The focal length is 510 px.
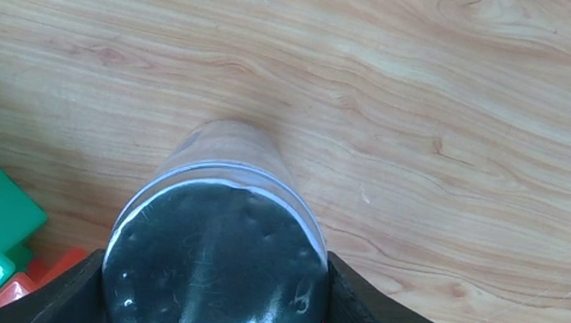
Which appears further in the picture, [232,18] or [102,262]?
[232,18]

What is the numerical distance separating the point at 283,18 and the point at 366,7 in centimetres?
4.1

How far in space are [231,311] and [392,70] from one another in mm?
179

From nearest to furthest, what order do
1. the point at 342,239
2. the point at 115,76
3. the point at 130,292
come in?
the point at 130,292 → the point at 115,76 → the point at 342,239

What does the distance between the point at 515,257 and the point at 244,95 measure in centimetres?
17.4

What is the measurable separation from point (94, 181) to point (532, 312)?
25.5cm

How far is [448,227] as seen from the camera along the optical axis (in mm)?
284

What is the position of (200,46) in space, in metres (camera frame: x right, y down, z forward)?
(-0.043, -0.057, 0.256)

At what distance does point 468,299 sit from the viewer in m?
0.29

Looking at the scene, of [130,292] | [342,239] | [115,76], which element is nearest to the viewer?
[130,292]

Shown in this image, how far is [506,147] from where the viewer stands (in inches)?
10.99

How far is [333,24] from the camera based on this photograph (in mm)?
260

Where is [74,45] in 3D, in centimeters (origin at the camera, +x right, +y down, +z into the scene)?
(-10.6, -5.8, 25.0)

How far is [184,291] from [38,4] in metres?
0.19

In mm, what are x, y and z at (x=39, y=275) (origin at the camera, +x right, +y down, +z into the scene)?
(-123, 57, 241)

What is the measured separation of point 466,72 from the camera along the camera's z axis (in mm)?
271

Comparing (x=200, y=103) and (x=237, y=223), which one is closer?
(x=237, y=223)

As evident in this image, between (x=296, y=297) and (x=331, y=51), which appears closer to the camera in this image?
(x=296, y=297)

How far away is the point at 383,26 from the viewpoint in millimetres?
263

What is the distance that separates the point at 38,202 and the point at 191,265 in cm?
17.9

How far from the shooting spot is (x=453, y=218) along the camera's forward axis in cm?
28.3

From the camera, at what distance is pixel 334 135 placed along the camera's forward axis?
0.27 m

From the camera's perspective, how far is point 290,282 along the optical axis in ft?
0.40
